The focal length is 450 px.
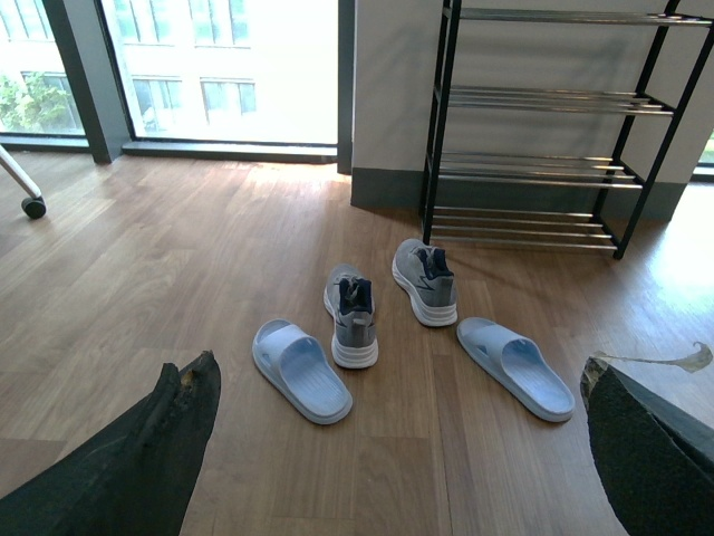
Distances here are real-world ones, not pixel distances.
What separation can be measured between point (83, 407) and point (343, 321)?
17.76 inches

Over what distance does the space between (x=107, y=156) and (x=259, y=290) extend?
43.62 inches

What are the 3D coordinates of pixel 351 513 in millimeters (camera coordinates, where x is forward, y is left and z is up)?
(598, 6, -323)

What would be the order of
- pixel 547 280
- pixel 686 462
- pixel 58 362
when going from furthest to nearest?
1. pixel 547 280
2. pixel 58 362
3. pixel 686 462

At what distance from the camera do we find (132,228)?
1276 mm

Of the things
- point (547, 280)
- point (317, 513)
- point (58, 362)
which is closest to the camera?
point (317, 513)

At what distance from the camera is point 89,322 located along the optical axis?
0.913 metres

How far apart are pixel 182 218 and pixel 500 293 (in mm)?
932

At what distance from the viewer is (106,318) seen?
0.924m

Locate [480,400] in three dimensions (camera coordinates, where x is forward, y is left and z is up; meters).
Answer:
(0.754, -0.211, -0.214)

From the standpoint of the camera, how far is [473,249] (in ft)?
3.821

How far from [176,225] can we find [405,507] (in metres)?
1.020

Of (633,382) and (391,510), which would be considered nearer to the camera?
(633,382)

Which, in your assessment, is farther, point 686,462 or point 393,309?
point 393,309

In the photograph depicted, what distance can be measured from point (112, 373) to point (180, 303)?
218 mm

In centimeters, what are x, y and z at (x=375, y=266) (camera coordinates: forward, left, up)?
(110.1, -4.7, 1.9)

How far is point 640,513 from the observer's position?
0.263ft

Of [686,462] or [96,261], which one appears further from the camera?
[96,261]

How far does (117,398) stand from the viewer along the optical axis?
743mm

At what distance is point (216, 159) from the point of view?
1729mm

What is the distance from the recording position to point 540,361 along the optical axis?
30.53 inches

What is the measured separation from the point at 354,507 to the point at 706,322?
0.830 m

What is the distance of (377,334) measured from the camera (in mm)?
886
